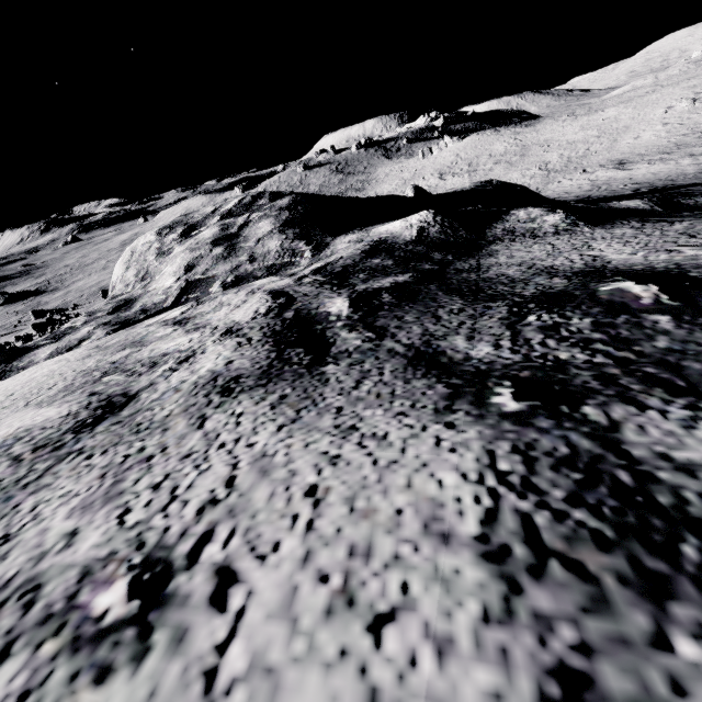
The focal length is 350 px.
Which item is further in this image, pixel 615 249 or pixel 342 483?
pixel 615 249

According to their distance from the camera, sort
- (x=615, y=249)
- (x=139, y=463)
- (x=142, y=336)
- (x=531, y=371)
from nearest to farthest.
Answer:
1. (x=139, y=463)
2. (x=531, y=371)
3. (x=615, y=249)
4. (x=142, y=336)

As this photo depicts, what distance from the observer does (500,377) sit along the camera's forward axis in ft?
3.63

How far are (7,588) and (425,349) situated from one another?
50.8 inches

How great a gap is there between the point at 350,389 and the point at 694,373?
977 mm

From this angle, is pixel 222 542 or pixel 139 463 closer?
pixel 222 542

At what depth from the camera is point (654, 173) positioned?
25.4 meters

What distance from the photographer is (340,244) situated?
3.85 m

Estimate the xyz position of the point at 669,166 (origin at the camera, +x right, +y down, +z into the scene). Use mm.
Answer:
(24241, -14061, 26703)

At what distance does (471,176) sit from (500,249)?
60.7 meters

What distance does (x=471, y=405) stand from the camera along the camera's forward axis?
98 centimetres

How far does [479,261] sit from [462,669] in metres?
2.45

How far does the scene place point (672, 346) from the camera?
1.10 meters

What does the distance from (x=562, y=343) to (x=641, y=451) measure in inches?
22.4

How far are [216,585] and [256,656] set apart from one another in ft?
0.51

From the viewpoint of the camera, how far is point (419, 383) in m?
1.17

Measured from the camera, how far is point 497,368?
3.85ft

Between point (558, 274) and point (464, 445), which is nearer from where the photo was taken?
point (464, 445)

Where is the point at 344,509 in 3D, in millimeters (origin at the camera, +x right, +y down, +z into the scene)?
(-12, 322, 713)

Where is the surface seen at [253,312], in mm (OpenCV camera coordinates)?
(-581, -233, 2100)

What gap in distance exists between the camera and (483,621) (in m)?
0.48

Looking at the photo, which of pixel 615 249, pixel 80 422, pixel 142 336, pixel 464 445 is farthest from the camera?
pixel 142 336

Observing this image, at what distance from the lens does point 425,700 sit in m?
0.42
